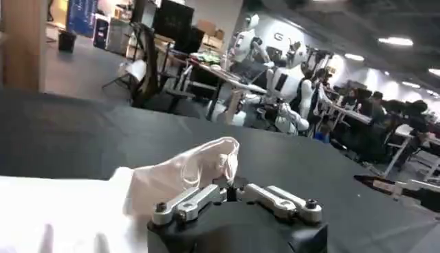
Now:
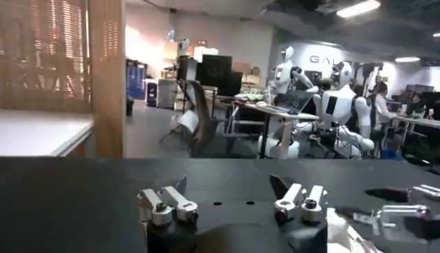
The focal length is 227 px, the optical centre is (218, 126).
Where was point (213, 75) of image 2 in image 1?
[171, 25]
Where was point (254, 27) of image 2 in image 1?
out of view
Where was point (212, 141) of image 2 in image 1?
[157, 95]
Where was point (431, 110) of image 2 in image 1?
[359, 104]
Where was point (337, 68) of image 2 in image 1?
[293, 47]
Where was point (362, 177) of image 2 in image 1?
[286, 149]
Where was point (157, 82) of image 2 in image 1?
[108, 20]
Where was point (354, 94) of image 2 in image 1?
[303, 76]
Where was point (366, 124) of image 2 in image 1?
[306, 105]
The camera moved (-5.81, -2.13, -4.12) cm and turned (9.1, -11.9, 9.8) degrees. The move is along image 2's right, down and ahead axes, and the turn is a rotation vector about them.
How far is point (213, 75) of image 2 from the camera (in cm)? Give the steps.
Match in image 1: (171, 25)
Lens distortion: small
Without the rotation = (171, 25) rotated by (-9.1, 11.9, -9.8) degrees = (208, 72)
Parallax in x = 208 - 213 = -5 px, too small to triangulate
Estimated depth ≈ 249.7 cm
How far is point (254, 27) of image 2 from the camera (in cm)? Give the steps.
Match in image 1: out of view, so can't triangulate
Estimated depth ≈ 566.1 cm
